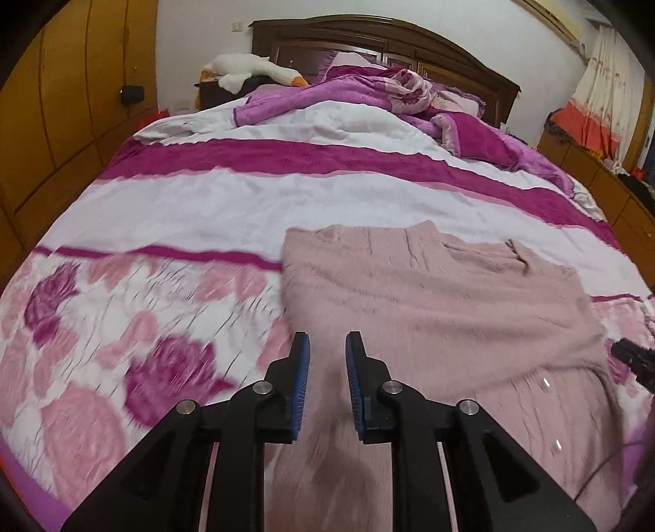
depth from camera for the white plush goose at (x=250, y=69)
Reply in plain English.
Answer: Judging by eye, the white plush goose at (x=250, y=69) is 116.8 cm from the camera.
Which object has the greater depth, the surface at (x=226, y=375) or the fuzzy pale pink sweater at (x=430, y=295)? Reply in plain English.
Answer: Out of the surface at (x=226, y=375) and the fuzzy pale pink sweater at (x=430, y=295), the one further from the camera is the fuzzy pale pink sweater at (x=430, y=295).
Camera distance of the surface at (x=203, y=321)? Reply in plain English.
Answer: From the lens, the surface at (x=203, y=321) is about 17.9 cm away.
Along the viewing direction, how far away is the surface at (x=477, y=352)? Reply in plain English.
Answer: The surface at (x=477, y=352) appears at a camera distance of 17.2 cm.
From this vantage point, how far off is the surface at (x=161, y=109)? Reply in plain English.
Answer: Relative to the camera, the surface at (x=161, y=109) sits at a depth of 151.1 cm.
